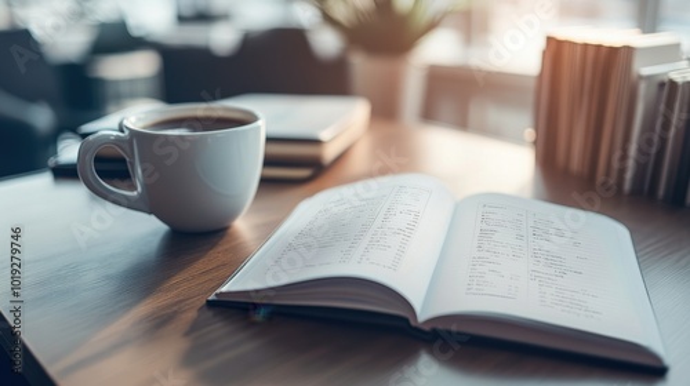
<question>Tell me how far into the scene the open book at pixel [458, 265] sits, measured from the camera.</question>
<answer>60.5 centimeters</answer>
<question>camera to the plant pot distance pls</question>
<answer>117.7 centimeters</answer>
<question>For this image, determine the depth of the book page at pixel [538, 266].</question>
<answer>60.7 centimeters</answer>
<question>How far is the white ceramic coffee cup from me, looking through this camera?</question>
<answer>65.5 centimeters</answer>
